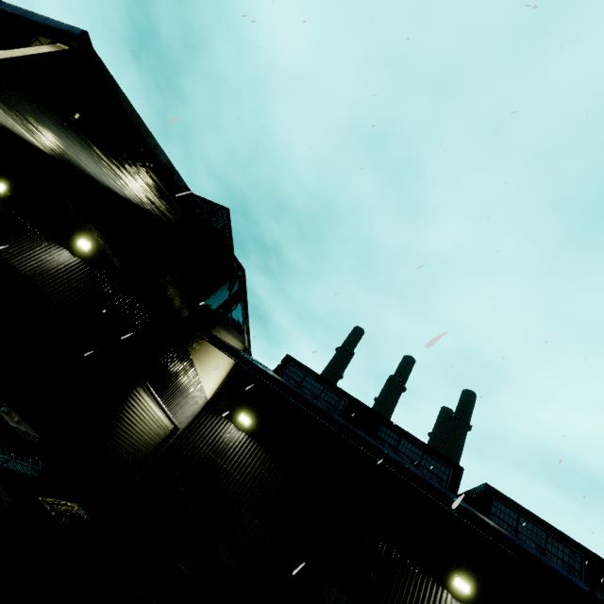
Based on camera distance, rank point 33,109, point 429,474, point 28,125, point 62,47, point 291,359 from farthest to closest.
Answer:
point 291,359 → point 429,474 → point 28,125 → point 33,109 → point 62,47

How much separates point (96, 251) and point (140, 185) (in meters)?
3.63

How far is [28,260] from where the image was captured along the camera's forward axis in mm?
9320

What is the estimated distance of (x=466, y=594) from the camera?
9891 millimetres

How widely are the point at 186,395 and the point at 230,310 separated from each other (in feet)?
11.9

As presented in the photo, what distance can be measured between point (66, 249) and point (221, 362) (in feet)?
21.4

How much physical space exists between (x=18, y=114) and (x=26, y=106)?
2.06 metres

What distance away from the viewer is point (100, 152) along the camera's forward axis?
7.15 metres

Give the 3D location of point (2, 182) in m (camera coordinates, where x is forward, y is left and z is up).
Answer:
(11.64, 11.55, 4.60)

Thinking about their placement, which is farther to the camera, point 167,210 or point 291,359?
point 291,359

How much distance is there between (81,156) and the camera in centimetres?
862

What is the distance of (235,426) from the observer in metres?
12.6

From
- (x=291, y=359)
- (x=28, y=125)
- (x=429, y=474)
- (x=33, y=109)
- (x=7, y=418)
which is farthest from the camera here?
(x=291, y=359)

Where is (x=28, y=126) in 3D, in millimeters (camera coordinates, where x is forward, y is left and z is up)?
(9352, 8460, 5421)

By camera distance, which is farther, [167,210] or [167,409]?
[167,409]

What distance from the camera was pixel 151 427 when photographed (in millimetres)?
10484

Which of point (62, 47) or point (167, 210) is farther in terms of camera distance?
point (167, 210)

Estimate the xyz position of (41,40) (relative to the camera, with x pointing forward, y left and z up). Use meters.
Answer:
(4.10, 3.54, 3.55)

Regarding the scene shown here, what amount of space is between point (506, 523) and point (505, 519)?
0.47 ft

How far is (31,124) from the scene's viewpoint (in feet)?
28.8

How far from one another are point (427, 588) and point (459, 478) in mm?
6135

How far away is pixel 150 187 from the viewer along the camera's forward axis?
285 inches

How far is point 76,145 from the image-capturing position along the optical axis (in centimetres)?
791
